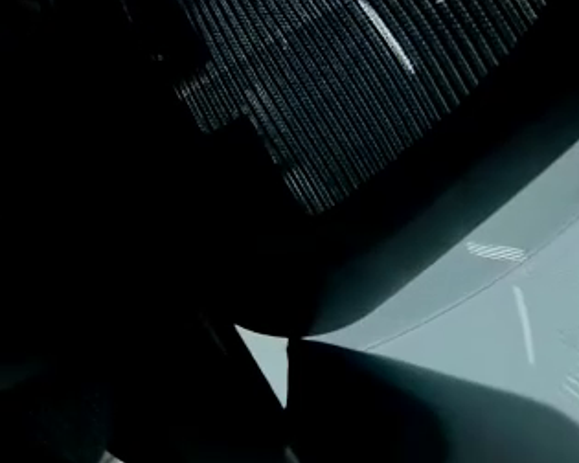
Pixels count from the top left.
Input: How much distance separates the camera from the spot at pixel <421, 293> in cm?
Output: 108.3
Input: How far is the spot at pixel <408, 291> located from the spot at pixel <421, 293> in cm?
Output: 5.3
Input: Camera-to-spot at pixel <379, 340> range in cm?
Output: 108.9
